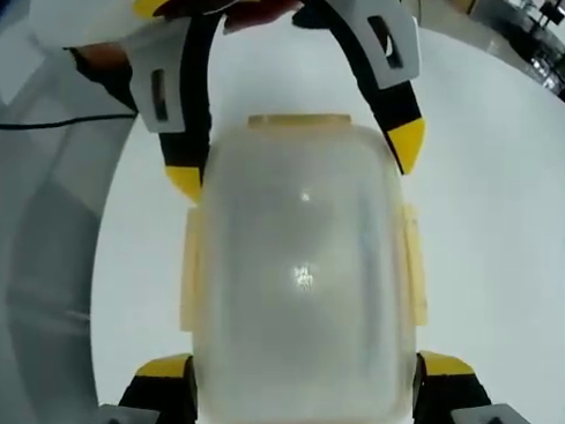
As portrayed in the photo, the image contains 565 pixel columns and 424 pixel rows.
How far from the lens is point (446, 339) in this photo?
0.477 ft

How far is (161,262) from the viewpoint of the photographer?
0.618 ft

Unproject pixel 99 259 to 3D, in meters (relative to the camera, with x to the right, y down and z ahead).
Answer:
(-0.187, 0.041, 0.195)

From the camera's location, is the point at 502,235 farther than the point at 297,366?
Yes

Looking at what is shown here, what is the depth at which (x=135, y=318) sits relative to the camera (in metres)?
0.171

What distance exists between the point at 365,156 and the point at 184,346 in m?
0.192

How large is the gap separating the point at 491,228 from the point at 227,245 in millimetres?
241

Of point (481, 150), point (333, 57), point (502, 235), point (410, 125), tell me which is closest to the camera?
point (410, 125)

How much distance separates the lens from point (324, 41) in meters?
0.298

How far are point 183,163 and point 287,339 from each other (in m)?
0.107

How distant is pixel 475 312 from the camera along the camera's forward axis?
150 mm

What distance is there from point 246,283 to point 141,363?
142mm

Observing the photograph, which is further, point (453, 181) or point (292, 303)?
point (453, 181)

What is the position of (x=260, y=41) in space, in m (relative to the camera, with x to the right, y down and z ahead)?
(-0.039, -0.263, 0.307)

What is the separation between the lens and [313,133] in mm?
153

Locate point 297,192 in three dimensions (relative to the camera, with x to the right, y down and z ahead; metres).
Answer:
(0.009, -0.012, 0.143)

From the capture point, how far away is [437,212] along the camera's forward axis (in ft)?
0.614

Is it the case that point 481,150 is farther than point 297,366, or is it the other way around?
point 481,150

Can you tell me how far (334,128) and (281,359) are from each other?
0.467 feet

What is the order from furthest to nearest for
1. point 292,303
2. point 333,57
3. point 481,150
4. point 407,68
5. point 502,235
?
point 333,57 → point 481,150 → point 502,235 → point 292,303 → point 407,68

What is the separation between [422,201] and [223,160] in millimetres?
167

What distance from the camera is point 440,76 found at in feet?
0.871

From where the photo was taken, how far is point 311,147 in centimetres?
15.1
